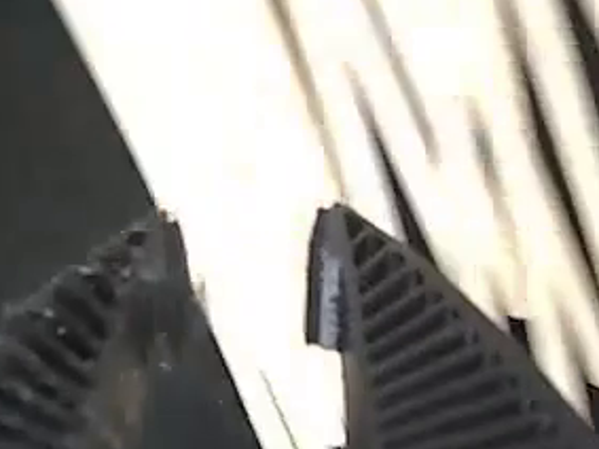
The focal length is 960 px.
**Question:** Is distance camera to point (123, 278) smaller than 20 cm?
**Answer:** Yes.

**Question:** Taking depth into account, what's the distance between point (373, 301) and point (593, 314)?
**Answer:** 10.8 cm.

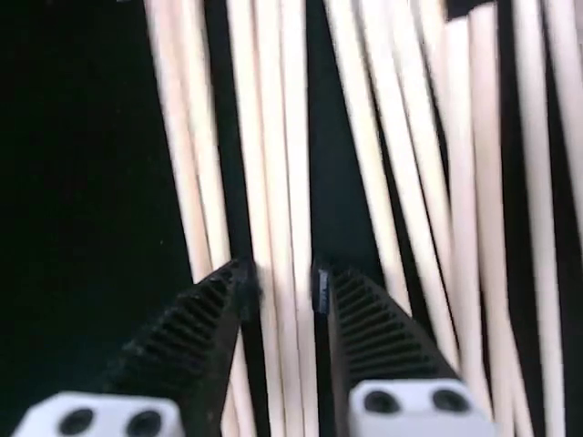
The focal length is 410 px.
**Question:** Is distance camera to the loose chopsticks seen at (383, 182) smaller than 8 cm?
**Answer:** No.

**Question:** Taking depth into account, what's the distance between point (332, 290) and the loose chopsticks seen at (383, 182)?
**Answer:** 3.4 cm.

